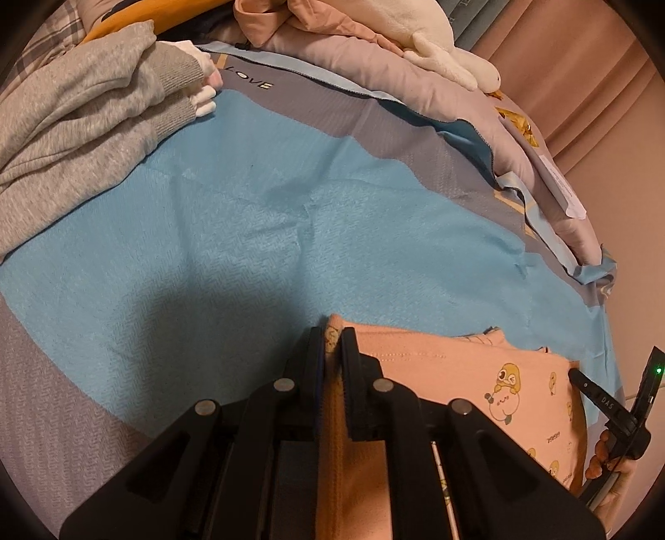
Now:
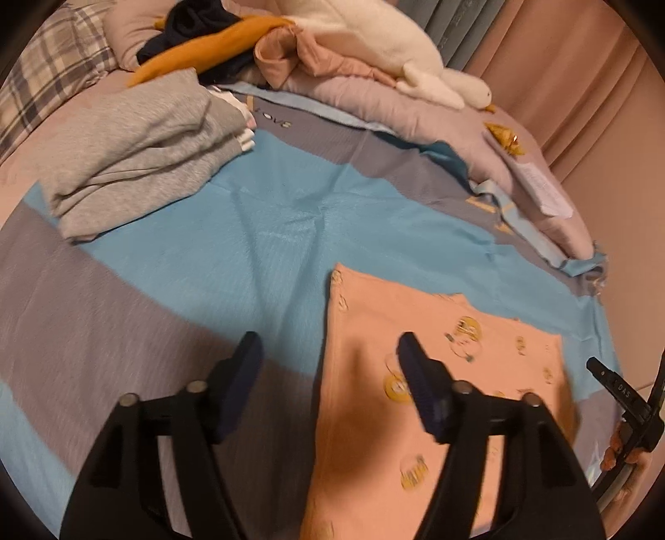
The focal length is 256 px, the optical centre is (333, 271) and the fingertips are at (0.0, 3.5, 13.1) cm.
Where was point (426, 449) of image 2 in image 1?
out of view
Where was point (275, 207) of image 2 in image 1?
[235, 203]
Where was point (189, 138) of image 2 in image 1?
[115, 101]
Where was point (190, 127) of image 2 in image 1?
[115, 83]
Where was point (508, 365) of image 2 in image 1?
[540, 412]
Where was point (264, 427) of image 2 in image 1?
out of view
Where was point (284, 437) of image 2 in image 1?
out of view
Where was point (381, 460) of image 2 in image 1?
out of view
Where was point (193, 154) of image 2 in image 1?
[119, 124]
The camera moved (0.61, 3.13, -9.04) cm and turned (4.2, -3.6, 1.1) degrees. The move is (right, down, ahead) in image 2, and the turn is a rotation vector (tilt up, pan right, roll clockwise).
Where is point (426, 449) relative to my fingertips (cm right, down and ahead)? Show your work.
Same point in image 1: out of view, so can't triangulate
Depth ≈ 13.9 cm
Right of the camera ≈ 6.5 cm
Down from the camera ≈ 12.5 cm
From the fingertips = (right, down, depth) − fingertips = (6.5, 12.5, 13.9) − (0.0, 3.5, 13.1) = (6.5, 9.0, 0.8) cm
Between the fingers? no
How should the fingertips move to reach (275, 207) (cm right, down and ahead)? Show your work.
Same point in image 1: (235, 203)
Lens distortion: too large to triangulate
Depth ≈ 22.7 cm
Right of the camera ≈ -5.3 cm
Down from the camera ≈ -6.0 cm
From the fingertips = (right, down, depth) − fingertips = (-5.3, -6.0, 22.7) − (0.0, 3.5, 13.1) = (-5.3, -9.5, 9.6) cm
Between the fingers? no
